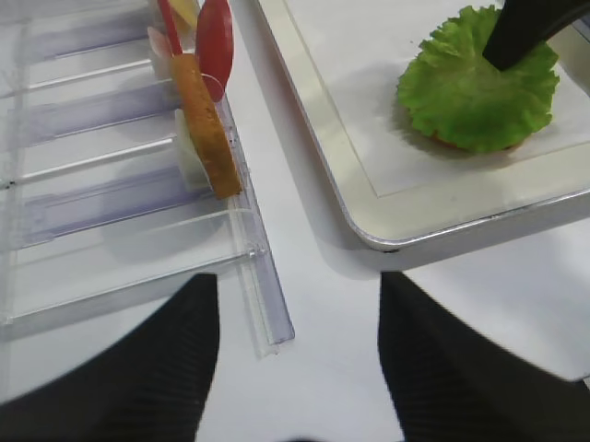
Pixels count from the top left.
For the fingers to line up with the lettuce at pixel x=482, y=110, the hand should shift 0.124 m right.
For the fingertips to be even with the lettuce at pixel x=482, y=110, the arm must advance 0.197 m.
